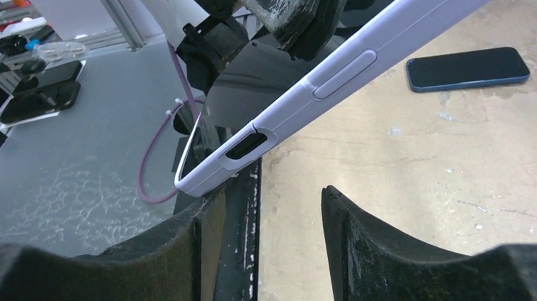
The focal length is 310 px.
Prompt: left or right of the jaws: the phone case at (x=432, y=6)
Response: Right.

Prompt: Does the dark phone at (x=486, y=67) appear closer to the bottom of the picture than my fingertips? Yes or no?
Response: No.

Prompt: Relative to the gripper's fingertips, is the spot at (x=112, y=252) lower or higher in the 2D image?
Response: Lower.

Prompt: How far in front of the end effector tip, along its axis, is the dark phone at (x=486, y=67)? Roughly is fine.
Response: 28 centimetres.

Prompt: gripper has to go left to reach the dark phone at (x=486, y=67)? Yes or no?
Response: No.

